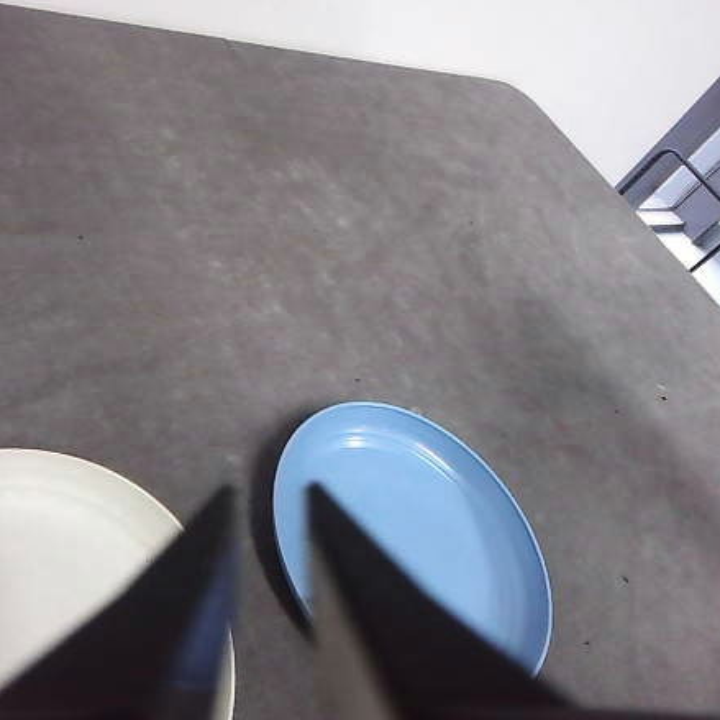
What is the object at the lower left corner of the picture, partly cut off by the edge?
A white plate

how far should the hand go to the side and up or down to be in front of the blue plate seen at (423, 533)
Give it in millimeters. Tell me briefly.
Move the gripper 99 mm right and 231 mm down.

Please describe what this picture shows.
A blue plate and a partly visible white plate rest on a grey surface, with the dark, blurred jaws of a gripper in the foreground.

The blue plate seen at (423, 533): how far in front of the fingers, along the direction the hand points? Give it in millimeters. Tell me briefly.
311 mm along the approach axis.

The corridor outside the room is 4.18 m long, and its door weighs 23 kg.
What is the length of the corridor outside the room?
The corridor outside the room is 4.18 m long.

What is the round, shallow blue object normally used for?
Serving or holding food

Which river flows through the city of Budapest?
The Danube flows through Budapest.

